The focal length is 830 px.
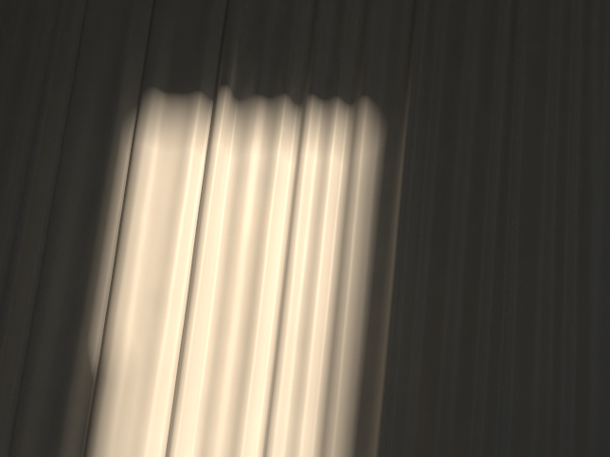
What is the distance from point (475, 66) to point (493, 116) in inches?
16.7

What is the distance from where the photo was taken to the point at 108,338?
5752 millimetres

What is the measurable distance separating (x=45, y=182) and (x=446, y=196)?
116 inches

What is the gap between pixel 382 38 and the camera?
642cm

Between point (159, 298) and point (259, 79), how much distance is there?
1.78 metres

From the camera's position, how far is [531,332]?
5459 millimetres

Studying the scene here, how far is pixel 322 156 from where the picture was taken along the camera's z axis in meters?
6.13

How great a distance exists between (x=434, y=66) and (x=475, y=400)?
2436 millimetres

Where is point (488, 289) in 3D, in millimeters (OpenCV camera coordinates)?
(1225, 405, 5612)

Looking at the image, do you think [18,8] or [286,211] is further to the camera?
[18,8]

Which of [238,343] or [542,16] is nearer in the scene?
[238,343]

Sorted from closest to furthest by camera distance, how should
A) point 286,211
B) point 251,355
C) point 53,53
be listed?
point 251,355 → point 286,211 → point 53,53

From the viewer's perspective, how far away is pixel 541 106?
607 cm

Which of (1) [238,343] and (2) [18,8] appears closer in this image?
(1) [238,343]

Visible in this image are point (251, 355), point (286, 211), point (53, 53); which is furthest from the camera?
point (53, 53)

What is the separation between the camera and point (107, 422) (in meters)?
5.55

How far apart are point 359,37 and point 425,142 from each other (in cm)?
99

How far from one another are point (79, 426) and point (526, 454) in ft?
9.94

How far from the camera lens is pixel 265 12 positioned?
6591mm

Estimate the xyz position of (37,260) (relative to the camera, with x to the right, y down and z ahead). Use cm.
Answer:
(-197, 24, 617)

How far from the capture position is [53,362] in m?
5.79

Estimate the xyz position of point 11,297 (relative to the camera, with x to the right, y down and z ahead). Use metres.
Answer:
(-2.10, 0.49, 5.95)

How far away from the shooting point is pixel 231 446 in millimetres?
5422
